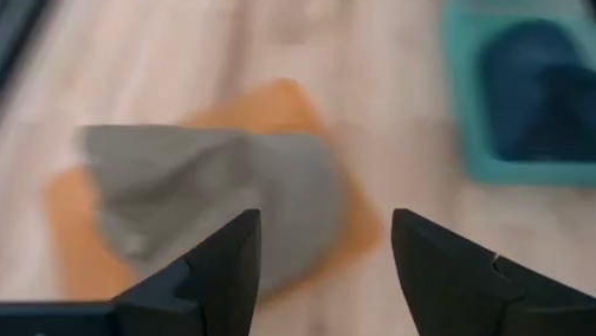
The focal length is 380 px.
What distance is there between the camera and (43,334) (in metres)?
0.036

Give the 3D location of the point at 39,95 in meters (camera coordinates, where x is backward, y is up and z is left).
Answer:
(-0.454, 0.088, 0.313)

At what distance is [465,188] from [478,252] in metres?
0.357

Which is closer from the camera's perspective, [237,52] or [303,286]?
[303,286]

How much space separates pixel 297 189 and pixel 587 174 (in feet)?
0.952

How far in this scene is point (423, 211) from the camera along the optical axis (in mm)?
397

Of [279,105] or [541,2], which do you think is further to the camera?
[541,2]

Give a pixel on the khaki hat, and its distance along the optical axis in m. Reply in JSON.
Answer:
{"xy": [208, 201], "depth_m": 0.280}

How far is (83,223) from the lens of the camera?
13.61 inches

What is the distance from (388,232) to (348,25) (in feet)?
0.896

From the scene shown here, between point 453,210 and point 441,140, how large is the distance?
81 millimetres

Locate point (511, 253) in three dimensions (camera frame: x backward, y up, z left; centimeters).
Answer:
(-38.0, -8.5, -21.1)

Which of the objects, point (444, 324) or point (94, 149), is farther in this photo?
point (94, 149)

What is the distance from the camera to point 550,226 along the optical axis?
1.281 feet

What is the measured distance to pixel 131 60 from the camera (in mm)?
474

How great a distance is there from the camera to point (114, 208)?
0.943ft

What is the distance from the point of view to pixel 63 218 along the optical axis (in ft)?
1.098

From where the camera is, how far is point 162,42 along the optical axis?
0.485 m
